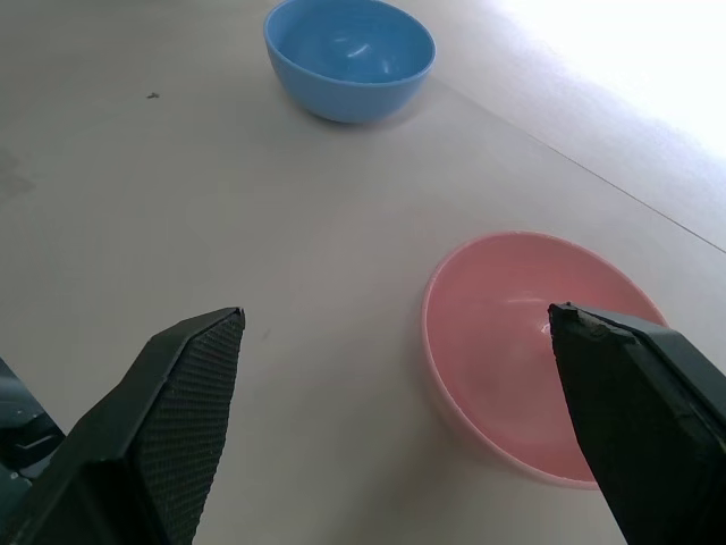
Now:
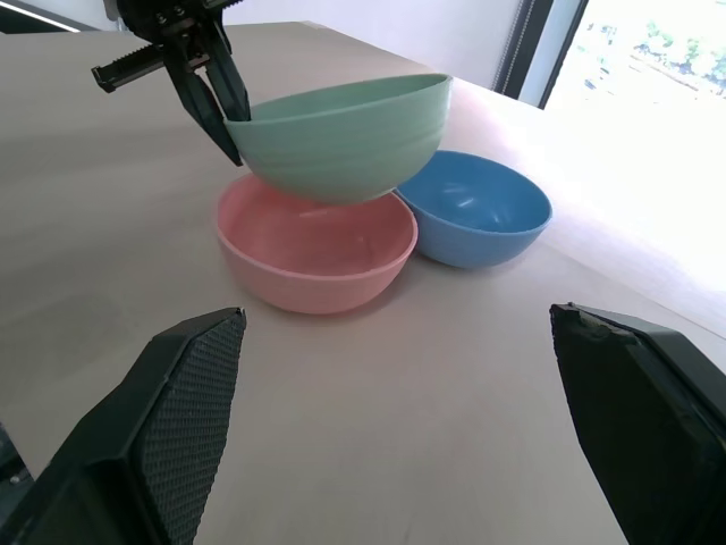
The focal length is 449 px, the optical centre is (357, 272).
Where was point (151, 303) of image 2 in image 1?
[46, 161]
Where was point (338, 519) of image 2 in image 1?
hidden
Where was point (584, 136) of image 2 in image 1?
out of view
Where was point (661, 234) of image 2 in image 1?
[578, 85]
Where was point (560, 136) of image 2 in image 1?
out of view
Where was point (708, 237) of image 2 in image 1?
[625, 89]
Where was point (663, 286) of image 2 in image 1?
[557, 137]
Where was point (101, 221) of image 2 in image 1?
out of view
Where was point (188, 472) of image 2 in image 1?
on the gripper
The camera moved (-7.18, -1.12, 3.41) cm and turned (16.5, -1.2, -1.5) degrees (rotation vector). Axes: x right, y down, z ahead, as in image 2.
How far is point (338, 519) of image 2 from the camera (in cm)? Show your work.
Same point in image 1: hidden, so can't triangulate
Depth by eye ≈ 19.2 cm
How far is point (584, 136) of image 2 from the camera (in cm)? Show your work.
Same point in image 1: out of view, so can't triangulate
Depth by eye ≈ 66.7 cm
